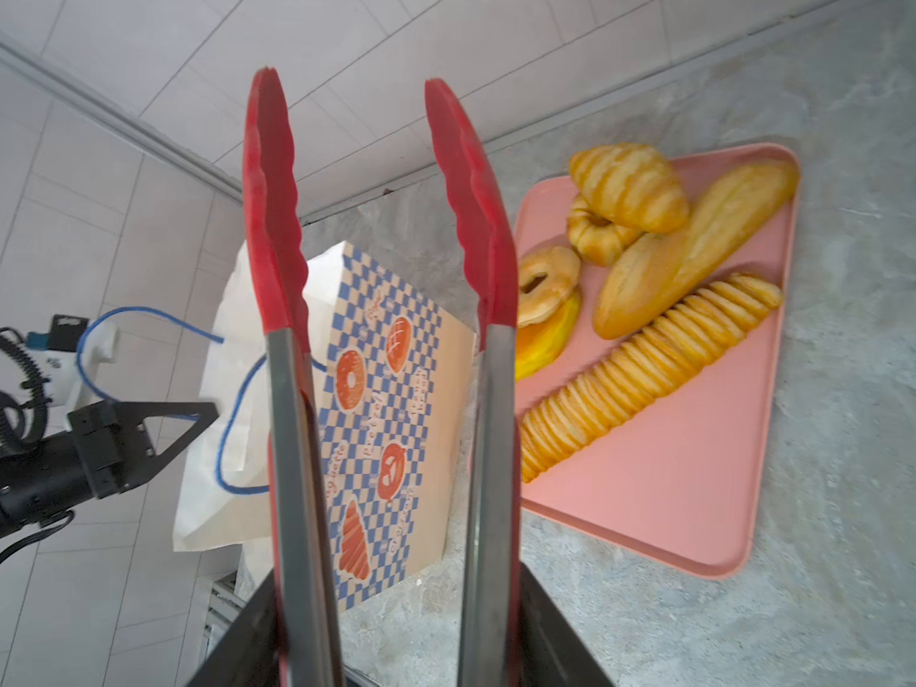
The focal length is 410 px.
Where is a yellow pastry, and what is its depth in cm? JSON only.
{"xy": [625, 178], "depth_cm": 37.8}
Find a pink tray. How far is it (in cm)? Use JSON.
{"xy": [657, 489], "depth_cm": 38.7}
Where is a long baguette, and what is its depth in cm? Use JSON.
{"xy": [689, 336], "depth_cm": 37.1}
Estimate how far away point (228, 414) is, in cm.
40.3
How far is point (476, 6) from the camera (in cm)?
45.1
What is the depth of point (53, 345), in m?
0.332
